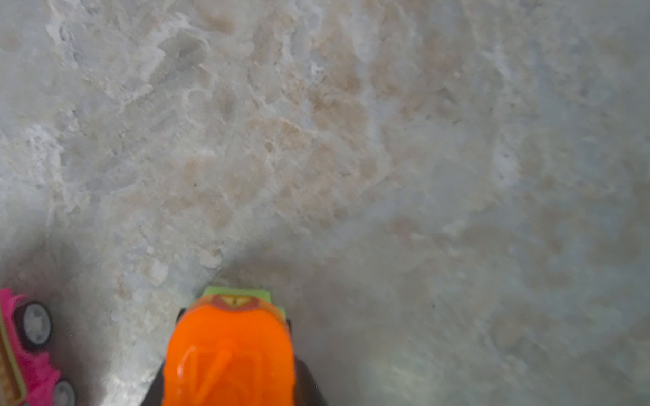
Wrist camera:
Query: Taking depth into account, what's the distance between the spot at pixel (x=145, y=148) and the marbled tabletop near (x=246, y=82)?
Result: about 36 millimetres
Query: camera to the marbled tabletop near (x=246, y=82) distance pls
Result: about 103 millimetres
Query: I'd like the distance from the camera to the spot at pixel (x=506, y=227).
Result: about 114 millimetres
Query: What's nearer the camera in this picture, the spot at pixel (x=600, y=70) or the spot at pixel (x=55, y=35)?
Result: the spot at pixel (x=55, y=35)
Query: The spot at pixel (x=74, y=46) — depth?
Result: about 95 millimetres
